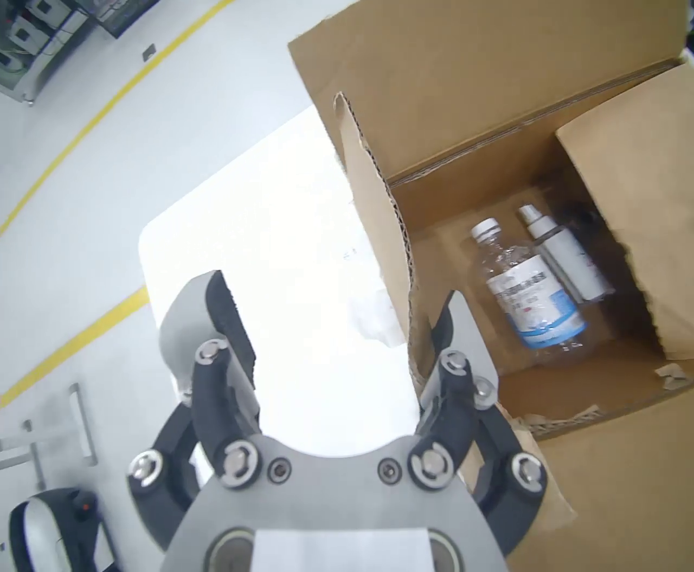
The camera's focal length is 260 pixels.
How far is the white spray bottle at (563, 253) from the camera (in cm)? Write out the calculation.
True size: about 13.7 cm
Opposite edges: (527, 205), (598, 300)
Size in pixels = sqrt((598 - 527)^2 + (300 - 205)^2) = 119 px
Distance = focal length * true size / size in pixels = 260 * 13.7 / 119 = 29.9 cm
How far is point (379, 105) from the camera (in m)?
0.19
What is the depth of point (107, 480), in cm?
128.1
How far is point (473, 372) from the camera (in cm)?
8.4
